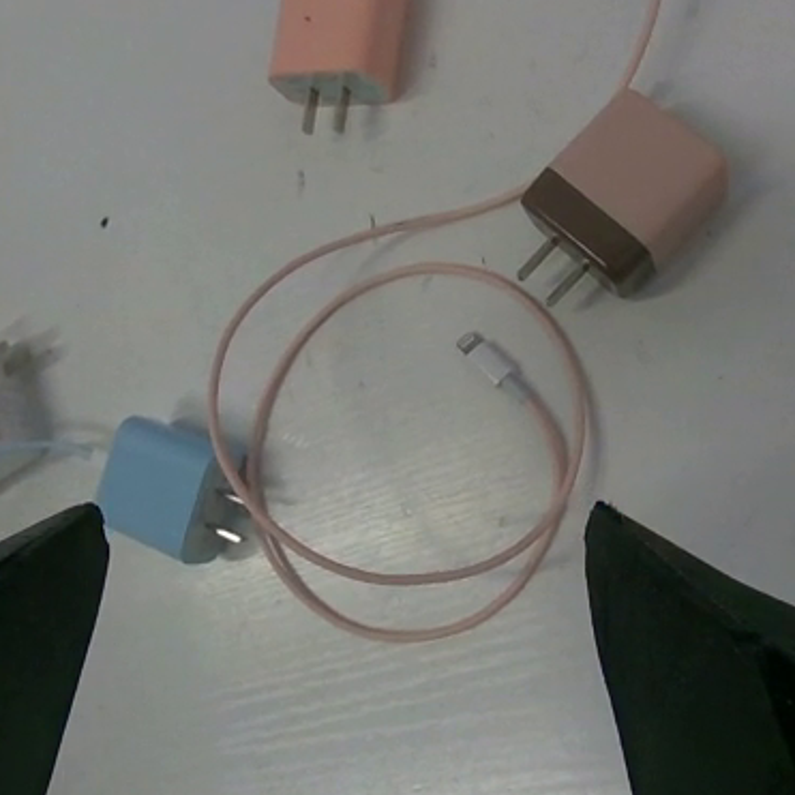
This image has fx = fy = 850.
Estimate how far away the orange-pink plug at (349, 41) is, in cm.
29.0
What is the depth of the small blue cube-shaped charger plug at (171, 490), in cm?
30.1
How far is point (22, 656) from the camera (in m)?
0.115
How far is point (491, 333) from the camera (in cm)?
27.6
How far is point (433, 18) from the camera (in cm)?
29.5
